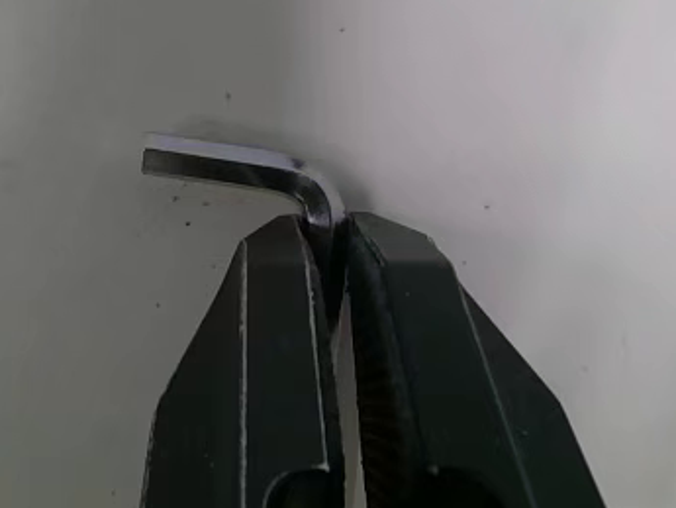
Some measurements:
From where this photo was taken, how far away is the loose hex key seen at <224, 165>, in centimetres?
10.0 cm.
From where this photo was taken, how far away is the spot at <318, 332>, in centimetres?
7.1 cm.
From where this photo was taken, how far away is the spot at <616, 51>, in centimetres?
11.3 cm.
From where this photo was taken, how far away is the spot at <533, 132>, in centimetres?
11.0 cm.
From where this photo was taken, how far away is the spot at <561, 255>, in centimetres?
11.0 cm.
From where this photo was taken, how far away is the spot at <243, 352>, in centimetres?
6.9 cm.
